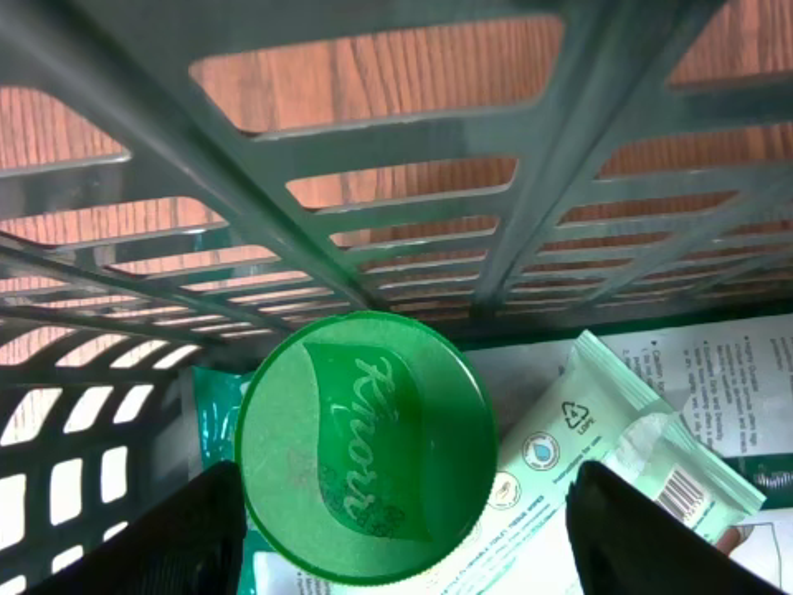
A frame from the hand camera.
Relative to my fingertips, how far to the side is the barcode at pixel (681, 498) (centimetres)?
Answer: right by 9.9 cm
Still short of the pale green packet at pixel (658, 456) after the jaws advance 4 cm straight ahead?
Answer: yep
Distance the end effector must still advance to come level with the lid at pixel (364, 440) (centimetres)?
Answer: ~3.4 cm
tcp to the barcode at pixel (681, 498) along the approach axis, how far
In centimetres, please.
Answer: ~6.7 cm
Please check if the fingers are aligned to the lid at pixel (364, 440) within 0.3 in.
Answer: nope
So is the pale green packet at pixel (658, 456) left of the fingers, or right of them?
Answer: right
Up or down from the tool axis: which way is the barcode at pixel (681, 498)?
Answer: down
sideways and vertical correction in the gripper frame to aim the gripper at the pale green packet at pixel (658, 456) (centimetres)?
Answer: right by 9.1 cm, down by 6.3 cm
